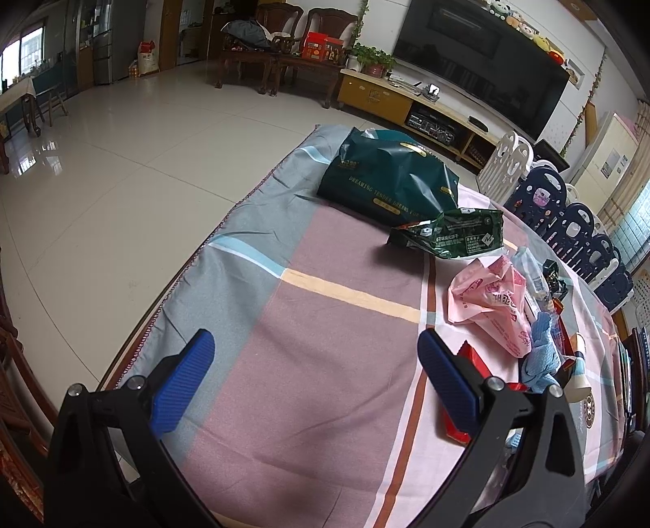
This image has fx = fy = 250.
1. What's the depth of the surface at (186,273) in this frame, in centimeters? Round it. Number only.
18
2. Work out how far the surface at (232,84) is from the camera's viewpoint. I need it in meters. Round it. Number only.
2.02
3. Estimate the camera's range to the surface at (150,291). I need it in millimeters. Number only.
680
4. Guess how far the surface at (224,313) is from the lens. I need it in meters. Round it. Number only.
0.17
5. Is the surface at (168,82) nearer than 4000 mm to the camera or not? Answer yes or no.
Yes
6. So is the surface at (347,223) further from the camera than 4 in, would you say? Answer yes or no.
Yes
